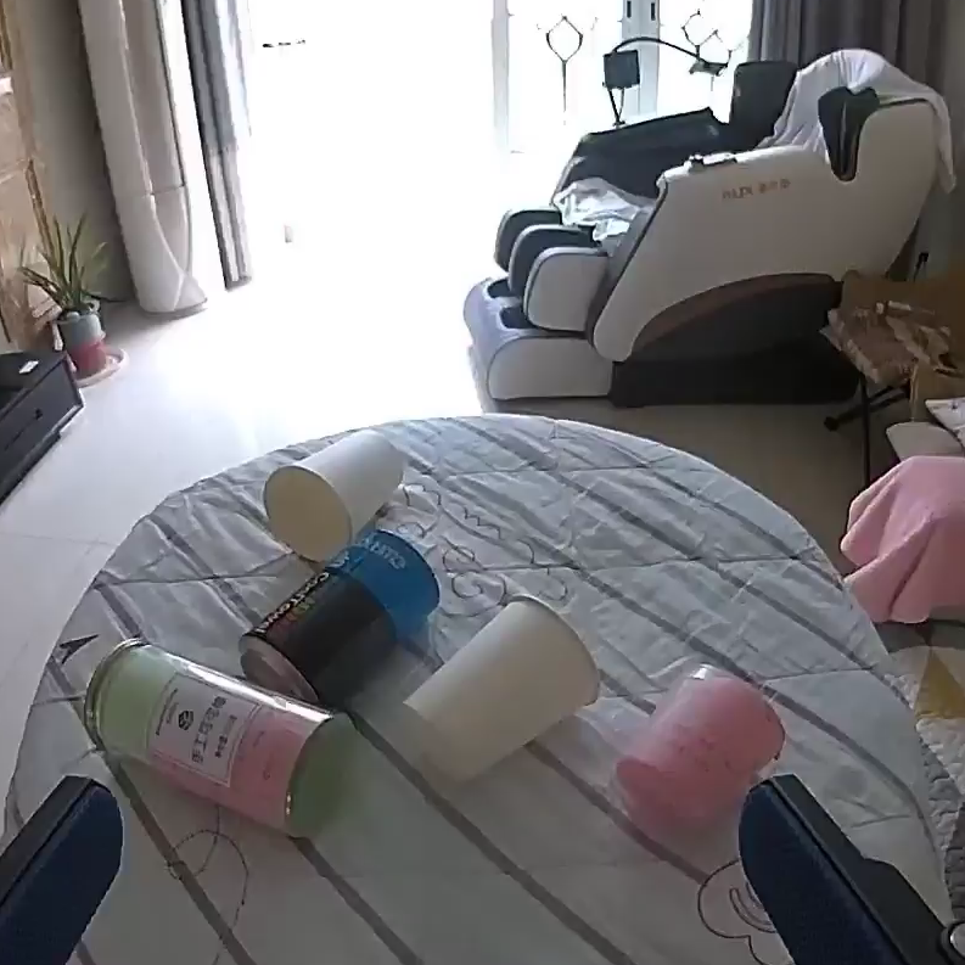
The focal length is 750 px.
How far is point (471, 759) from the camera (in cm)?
36.9
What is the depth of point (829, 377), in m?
1.94
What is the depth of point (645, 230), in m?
1.57
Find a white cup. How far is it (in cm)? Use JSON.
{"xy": [500, 690], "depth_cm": 37.1}
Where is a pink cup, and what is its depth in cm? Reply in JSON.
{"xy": [700, 749], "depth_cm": 33.1}
